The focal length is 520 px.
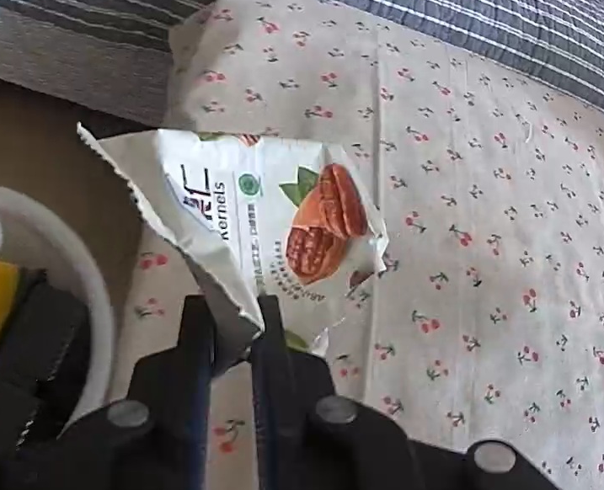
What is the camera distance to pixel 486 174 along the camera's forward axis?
0.376m

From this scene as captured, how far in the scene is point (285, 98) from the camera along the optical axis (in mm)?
352

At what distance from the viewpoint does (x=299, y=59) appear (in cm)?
37.7

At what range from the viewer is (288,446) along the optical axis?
0.077 metres

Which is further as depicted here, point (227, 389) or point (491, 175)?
point (491, 175)

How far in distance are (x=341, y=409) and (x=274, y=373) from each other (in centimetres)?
1.8

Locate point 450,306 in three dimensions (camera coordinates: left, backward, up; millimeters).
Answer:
(-88, -299, -37)

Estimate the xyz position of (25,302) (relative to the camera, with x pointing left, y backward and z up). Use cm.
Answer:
(13.1, -22.4, -3.1)

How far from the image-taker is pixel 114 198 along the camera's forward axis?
624 mm

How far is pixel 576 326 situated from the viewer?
1.078 feet

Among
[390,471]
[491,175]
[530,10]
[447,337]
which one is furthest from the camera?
[530,10]

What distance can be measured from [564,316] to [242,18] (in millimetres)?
326

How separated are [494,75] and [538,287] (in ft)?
0.737

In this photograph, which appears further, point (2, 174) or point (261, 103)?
point (2, 174)

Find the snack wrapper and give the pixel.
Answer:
[253, 216]

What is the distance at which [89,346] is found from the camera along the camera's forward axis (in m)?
0.231

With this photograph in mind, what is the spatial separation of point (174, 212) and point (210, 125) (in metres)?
0.217

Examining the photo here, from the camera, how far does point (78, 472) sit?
2.46 inches
